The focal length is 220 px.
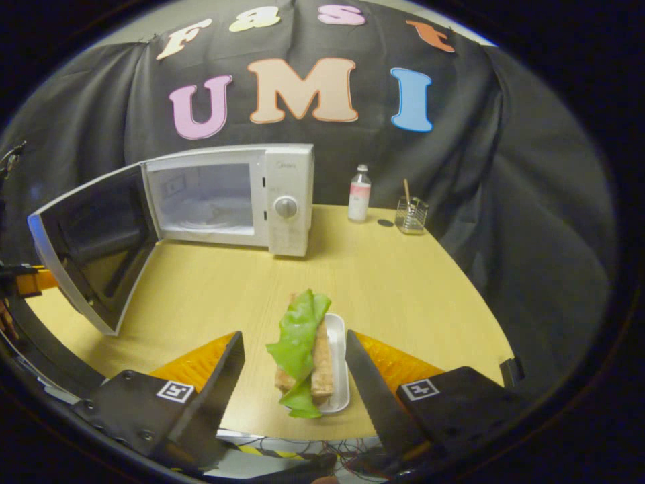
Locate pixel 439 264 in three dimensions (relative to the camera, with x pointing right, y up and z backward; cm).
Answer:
(30.1, -6.2, -49.0)

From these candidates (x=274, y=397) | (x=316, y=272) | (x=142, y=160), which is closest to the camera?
(x=274, y=397)

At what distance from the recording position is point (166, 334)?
0.244 m

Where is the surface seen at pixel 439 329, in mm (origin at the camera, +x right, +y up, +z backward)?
(213, -170, -312)

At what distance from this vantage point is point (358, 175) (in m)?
0.605

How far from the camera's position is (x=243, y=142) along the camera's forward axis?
0.642 m

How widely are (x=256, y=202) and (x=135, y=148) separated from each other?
2.235ft

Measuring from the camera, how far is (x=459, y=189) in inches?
28.39

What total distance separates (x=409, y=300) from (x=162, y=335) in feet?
1.454

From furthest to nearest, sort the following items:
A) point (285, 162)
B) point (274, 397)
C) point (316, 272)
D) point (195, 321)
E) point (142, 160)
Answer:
point (142, 160), point (316, 272), point (285, 162), point (195, 321), point (274, 397)

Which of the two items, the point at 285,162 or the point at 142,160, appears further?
the point at 142,160

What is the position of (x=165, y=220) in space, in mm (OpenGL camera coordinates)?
(-387, 64, -431)

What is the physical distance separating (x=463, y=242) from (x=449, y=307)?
0.592 meters

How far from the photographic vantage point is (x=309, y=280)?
0.409 metres

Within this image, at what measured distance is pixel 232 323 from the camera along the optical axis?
0.294 m

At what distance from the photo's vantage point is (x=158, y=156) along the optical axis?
1.949 feet

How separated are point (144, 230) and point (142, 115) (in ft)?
1.934

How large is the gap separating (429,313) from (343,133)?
638 mm

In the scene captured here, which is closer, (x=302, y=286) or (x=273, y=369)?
(x=273, y=369)

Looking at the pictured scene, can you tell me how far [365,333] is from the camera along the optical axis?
1.005ft

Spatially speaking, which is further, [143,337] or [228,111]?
[228,111]

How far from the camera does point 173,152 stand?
608mm

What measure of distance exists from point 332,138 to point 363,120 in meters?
0.131
